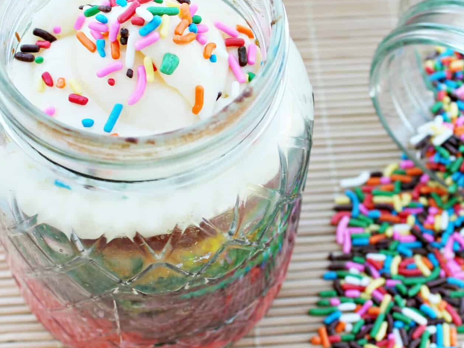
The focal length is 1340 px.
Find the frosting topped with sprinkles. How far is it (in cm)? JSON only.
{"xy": [134, 55], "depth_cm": 31.6}
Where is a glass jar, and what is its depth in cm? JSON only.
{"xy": [142, 195], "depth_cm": 30.2}
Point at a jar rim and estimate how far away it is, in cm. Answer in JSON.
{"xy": [149, 144], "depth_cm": 28.7}
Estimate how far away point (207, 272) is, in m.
0.32
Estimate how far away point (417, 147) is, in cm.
40.2
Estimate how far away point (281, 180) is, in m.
0.32
